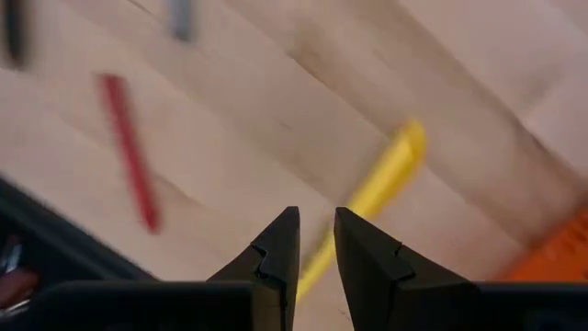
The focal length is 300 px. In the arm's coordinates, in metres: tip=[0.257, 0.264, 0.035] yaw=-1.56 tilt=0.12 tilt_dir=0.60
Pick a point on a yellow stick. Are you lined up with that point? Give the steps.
Yellow stick: at (386, 175)
Spot straight below the gripper: (319, 179)
Gap right in the image ≈ 0.033 m
Gap up in the image ≈ 0.005 m
Image right, in the arm's axes = (cos(yaw), sin(yaw)) = (cos(-1.56), sin(-1.56)) = (0.011, -1.000)
Image up, in the arm's axes = (-sin(yaw), cos(yaw)) = (1.000, 0.011)
Move = gap right * image right + gap up * image up = 0.033 * (0.011, -1.000) + 0.005 * (1.000, 0.011) = (0.005, -0.033) m
New position = tip + move = (0.257, 0.264) + (0.005, -0.033) = (0.262, 0.231) m
Distance to move = sqrt(0.005^2 + (-0.033)^2) = 0.033 m
Lined up (within 0.02 m)? 0.033 >= 0.02, so no
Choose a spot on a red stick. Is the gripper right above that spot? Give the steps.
Red stick: at (129, 151)
Spot straight below the gripper: (319, 179)
Gap right in the image ≈ -0.101 m
Gap up in the image ≈ 0.014 m
Image right, in the arm's axes = (cos(yaw), sin(yaw)) = (cos(-1.56), sin(-1.56)) = (0.011, -1.000)
Image up, in the arm's axes = (-sin(yaw), cos(yaw)) = (1.000, 0.011)
Move = gap right * image right + gap up * image up = -0.101 * (0.011, -1.000) + 0.014 * (1.000, 0.011) = (0.013, 0.101) m
New position = tip + move = (0.257, 0.264) + (0.013, 0.101) = (0.270, 0.365) m
Distance to move = sqrt(0.013^2 + 0.101^2) = 0.102 m
Lined up (within 0.02 m)? 0.102 >= 0.02, so no
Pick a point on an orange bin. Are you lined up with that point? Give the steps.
Orange bin: at (560, 248)
Spot straight below the gripper: (319, 179)
Gap right in the image ≈ 0.123 m
Gap up in the image ≈ -0.031 m
Image right, in the arm's axes = (cos(yaw), sin(yaw)) = (cos(-1.56), sin(-1.56)) = (0.011, -1.000)
Image up, in the arm's axes = (-sin(yaw), cos(yaw)) = (1.000, 0.011)
Move = gap right * image right + gap up * image up = 0.123 * (0.011, -1.000) + (-0.031) * (1.000, 0.011) = (-0.030, -0.123) m
New position = tip + move = (0.257, 0.264) + (-0.030, -0.123) = (0.227, 0.141) m
Distance to move = sqrt((-0.030)^2 + (-0.123)^2) = 0.127 m
Lined up (within 0.02 m)? 0.127 >= 0.02, so no
